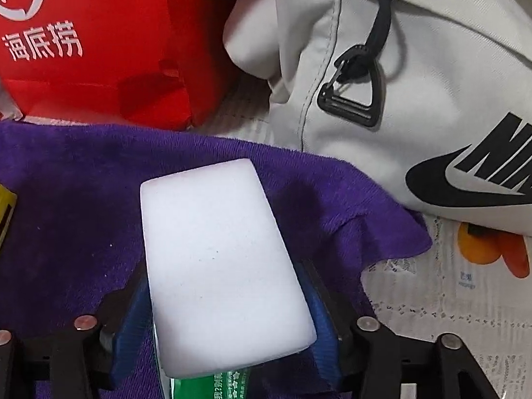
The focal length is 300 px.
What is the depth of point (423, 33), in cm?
9.5
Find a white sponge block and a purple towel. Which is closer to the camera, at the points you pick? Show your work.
White sponge block: at (229, 306), depth ≈ 8.8 cm
Purple towel: at (73, 243), depth ≈ 17.5 cm
Depths: 8.8 < 17.5
Closer to the camera: white sponge block
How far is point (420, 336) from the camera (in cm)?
13.0
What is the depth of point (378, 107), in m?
0.125
